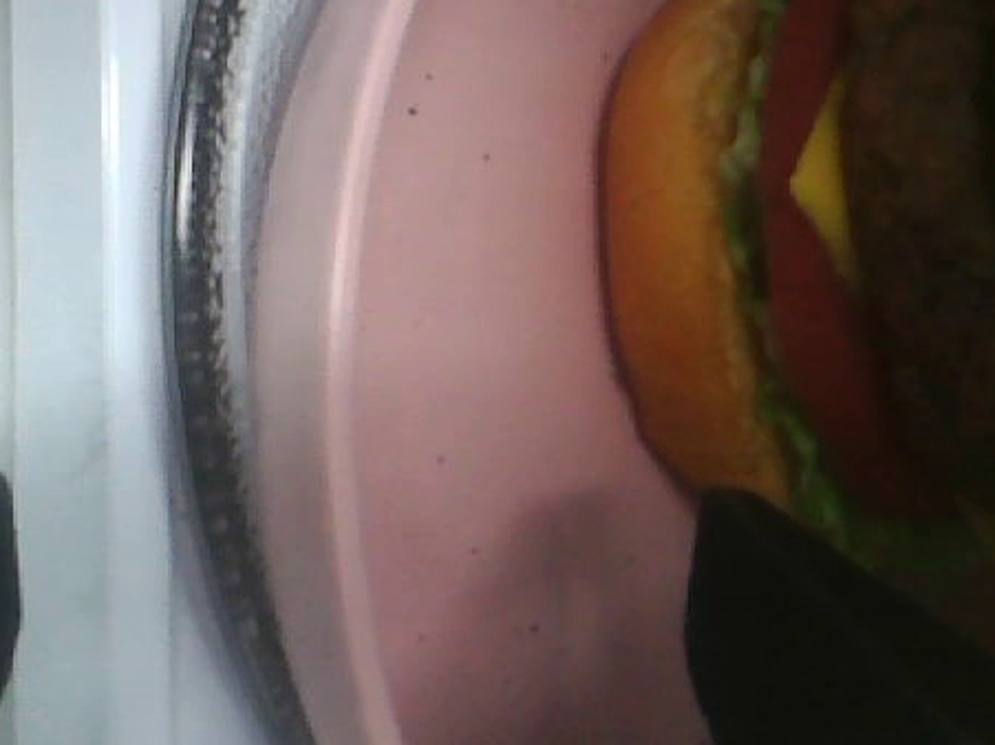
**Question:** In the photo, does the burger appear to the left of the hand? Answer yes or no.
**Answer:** no

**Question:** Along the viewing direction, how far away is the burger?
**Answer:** 14.4 cm

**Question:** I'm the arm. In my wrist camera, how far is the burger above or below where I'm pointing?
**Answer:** up 3.5 cm

